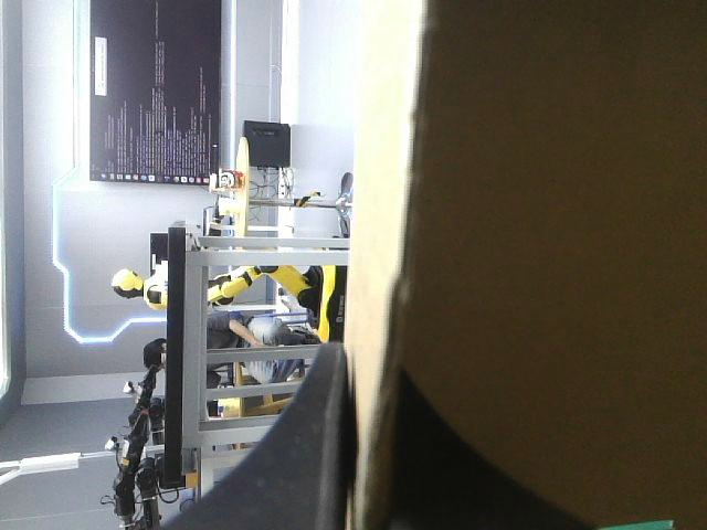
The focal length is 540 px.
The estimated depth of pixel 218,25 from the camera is four hundred sixty-six centimetres.
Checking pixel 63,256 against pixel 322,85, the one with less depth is pixel 322,85.
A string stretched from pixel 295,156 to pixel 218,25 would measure one hundred thirty centimetres.
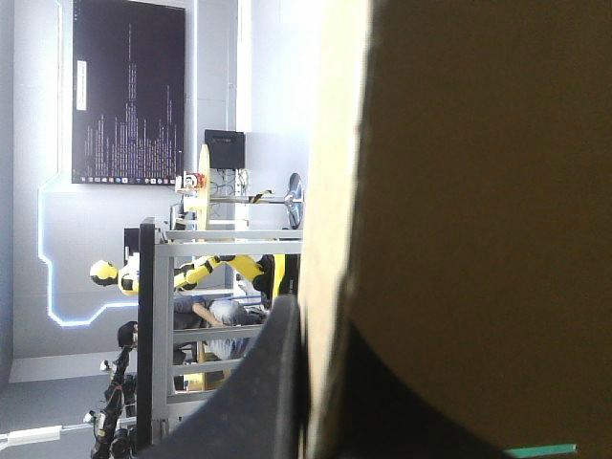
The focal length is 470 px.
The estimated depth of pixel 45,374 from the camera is four hundred forty-six centimetres.
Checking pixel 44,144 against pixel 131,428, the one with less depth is pixel 131,428.
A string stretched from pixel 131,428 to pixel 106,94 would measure three hundred fifty-eight centimetres.
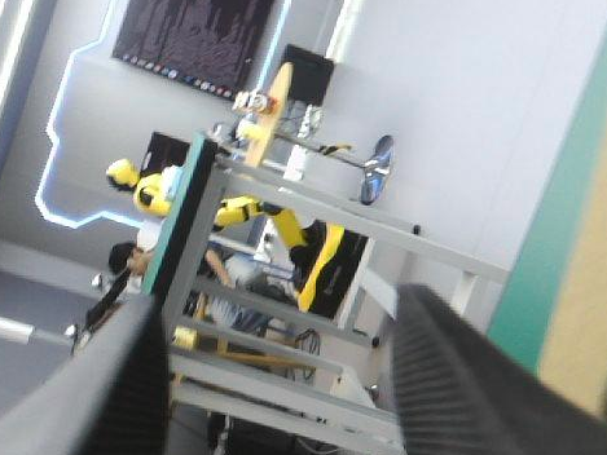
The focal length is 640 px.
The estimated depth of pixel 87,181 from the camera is four hundred ninety centimetres.
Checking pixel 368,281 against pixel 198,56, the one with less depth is pixel 368,281.
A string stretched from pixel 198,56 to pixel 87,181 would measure one hundred thirty-one centimetres.
